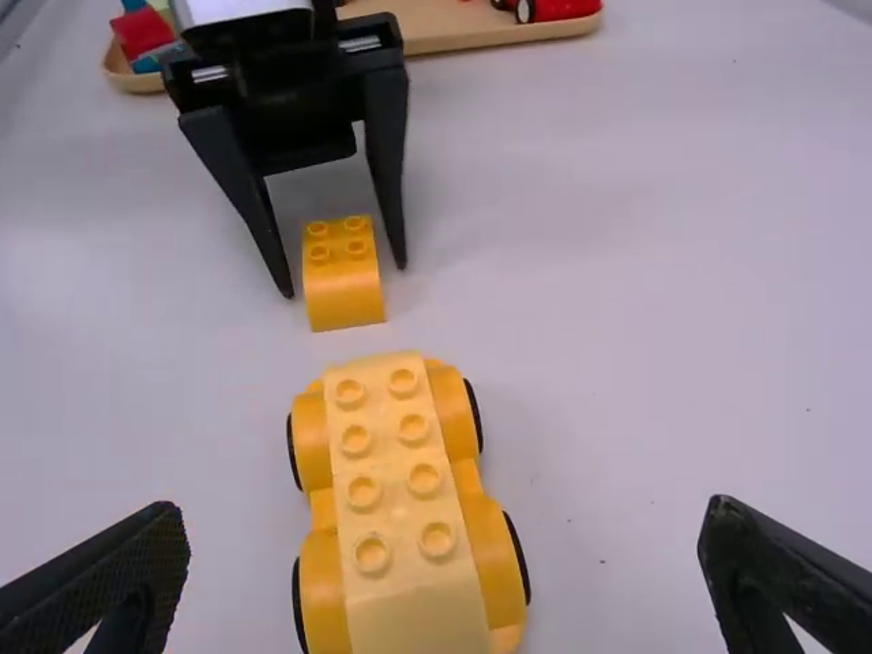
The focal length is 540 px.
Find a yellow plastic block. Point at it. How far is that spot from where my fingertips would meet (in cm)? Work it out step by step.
Where the fingertips would meet: at (441, 529), depth ≈ 9.5 cm
Yellow plastic block: at (341, 259), depth ≈ 22.3 cm
Forward = object depth − fingertip depth = 22.3 − 9.5 = 12.8 cm
Right of the fingertips ≈ -4.1 cm
Down from the fingertips ≈ -6.6 cm
Total distance = √(forward² + right² + down²) = √(12.8² + (-4.1)² + (-6.6)²) = 15.0 cm
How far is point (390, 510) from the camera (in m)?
0.136
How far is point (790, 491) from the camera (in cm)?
17.6
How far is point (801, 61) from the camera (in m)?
0.375
